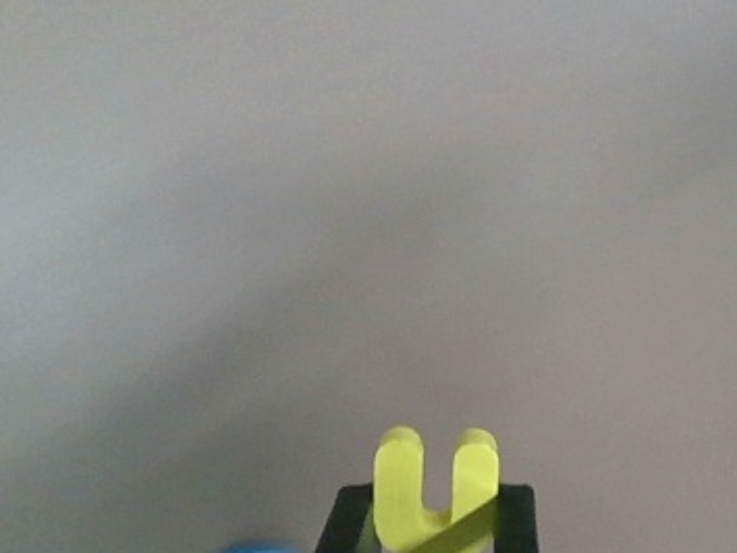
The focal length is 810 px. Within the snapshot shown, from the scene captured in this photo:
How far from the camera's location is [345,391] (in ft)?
1.144

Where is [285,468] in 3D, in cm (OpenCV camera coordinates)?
(-3.5, 8.3, 36.2)

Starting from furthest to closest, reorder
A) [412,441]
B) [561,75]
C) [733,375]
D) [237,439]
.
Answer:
[237,439] > [733,375] > [561,75] > [412,441]

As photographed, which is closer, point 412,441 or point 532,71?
point 412,441

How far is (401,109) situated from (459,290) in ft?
0.253

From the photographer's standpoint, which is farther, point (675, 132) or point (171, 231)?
point (171, 231)

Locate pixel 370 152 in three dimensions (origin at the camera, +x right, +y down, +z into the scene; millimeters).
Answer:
(1, -49, 319)

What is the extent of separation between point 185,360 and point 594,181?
7.26 inches

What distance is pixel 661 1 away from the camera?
29.1cm

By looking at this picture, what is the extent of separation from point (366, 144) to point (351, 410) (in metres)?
0.114

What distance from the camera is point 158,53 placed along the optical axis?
0.316 meters

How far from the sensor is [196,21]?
0.311 metres

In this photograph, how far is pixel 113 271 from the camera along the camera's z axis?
34.3 cm

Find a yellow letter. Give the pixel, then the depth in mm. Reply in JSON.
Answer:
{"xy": [399, 502], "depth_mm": 152}

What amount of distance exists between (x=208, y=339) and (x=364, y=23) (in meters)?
0.144

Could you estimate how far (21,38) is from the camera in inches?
12.58

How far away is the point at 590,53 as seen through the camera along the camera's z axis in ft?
0.980

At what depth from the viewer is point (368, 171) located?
0.321 meters
